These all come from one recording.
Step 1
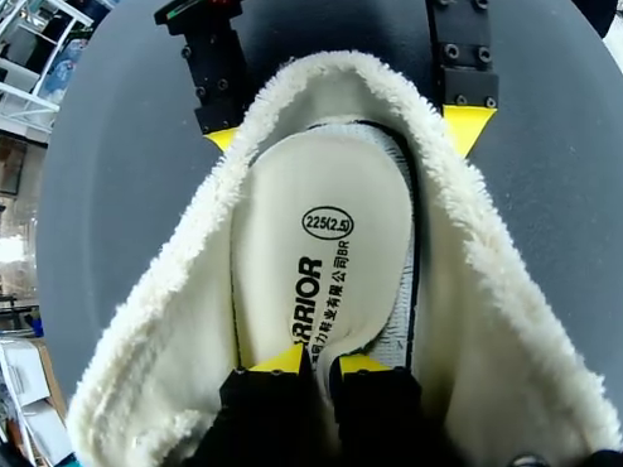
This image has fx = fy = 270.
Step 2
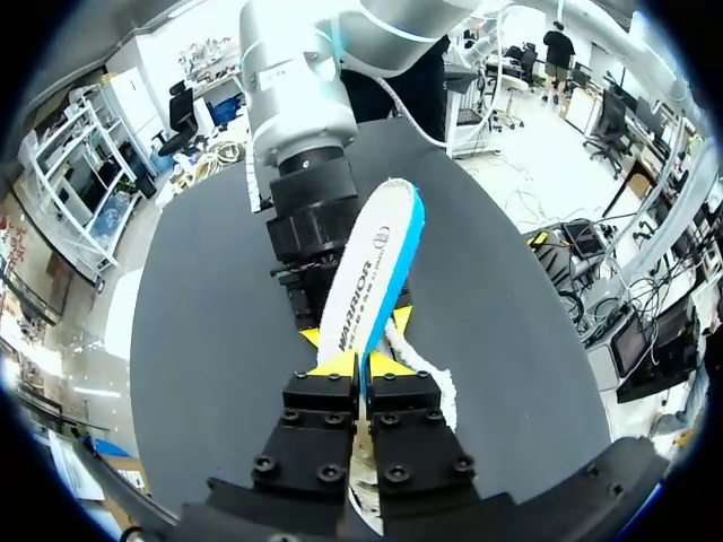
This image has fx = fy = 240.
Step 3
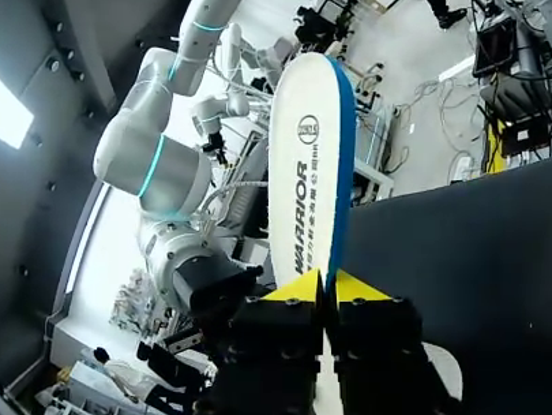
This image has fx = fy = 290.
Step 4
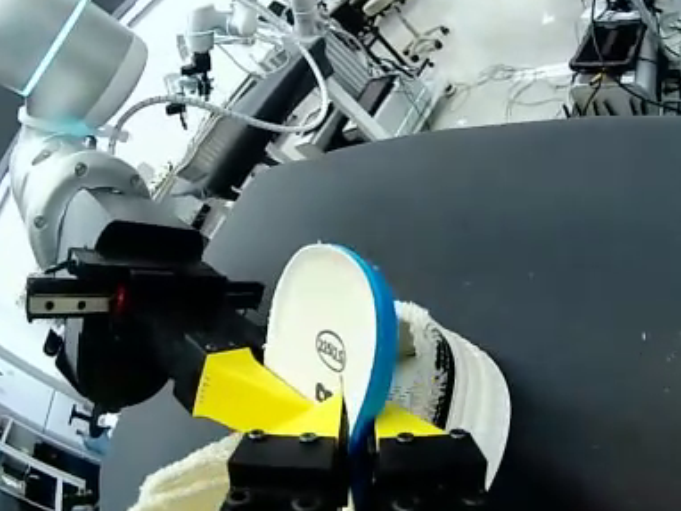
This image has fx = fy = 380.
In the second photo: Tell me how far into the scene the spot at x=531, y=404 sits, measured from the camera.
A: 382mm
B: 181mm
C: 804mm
B

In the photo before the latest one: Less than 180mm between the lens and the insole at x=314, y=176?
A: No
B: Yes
B

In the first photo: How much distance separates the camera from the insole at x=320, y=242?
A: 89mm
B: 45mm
A

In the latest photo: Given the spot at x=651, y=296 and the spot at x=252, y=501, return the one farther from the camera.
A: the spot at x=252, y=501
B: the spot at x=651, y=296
B

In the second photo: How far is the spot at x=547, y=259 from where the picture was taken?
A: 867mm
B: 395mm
A

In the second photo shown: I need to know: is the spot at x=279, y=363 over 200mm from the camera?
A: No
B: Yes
B

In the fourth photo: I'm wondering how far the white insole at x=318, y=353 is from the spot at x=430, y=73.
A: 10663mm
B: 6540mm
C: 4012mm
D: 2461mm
D

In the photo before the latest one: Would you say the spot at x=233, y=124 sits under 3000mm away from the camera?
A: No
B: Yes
A

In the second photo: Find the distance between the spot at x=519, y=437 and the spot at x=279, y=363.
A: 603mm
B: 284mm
B

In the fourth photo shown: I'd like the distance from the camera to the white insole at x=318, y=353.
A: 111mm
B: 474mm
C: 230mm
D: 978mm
A

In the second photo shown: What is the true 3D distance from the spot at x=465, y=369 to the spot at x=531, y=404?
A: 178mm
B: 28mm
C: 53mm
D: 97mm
D

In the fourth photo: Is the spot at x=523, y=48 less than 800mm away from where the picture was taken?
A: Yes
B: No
B

